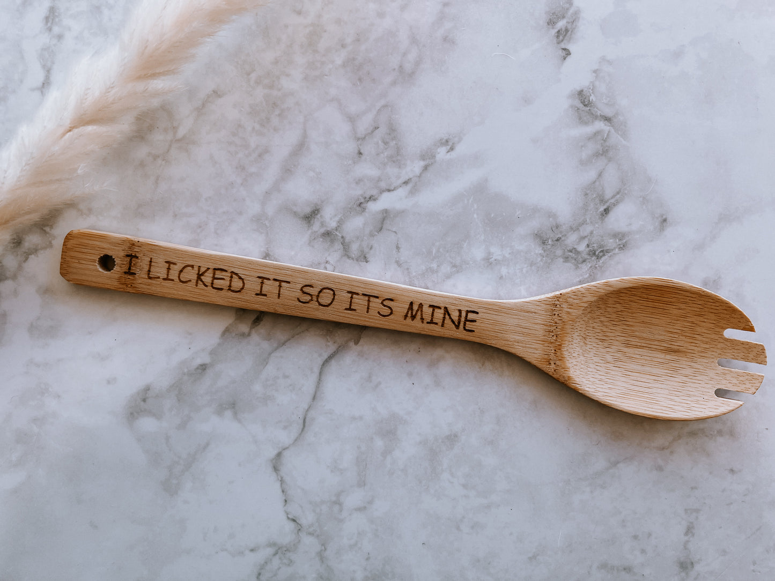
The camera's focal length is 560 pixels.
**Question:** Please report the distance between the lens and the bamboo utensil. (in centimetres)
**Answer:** 23.7 centimeters

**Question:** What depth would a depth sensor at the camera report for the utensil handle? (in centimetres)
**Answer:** 22.7 centimeters

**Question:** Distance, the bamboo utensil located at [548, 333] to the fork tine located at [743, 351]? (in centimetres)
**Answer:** 8.8 centimeters

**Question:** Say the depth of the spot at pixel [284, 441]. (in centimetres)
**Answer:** 23.9 centimeters

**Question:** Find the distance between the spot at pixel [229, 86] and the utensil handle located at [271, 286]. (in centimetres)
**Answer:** 8.8 centimeters

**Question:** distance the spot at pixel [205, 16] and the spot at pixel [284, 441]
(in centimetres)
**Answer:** 17.6 centimeters

